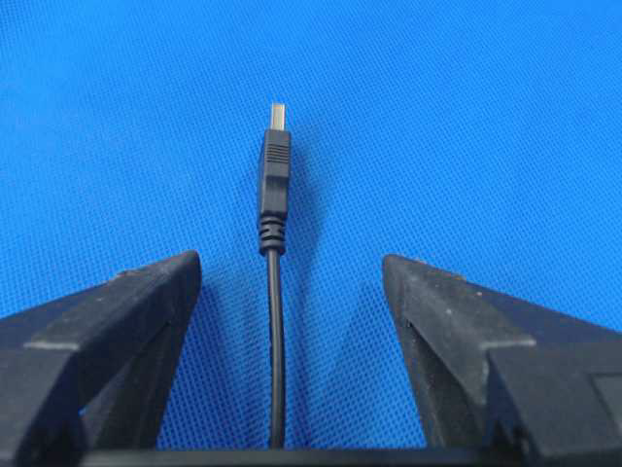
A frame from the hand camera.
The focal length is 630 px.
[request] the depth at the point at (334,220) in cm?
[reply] 17.6cm
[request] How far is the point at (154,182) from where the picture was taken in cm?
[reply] 18.1cm
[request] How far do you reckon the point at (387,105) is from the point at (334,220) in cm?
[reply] 4.5cm
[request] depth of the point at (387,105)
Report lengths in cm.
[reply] 19.7cm
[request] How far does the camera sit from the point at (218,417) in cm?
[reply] 14.9cm
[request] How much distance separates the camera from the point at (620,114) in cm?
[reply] 19.9cm
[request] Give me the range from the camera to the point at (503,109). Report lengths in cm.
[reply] 19.8cm
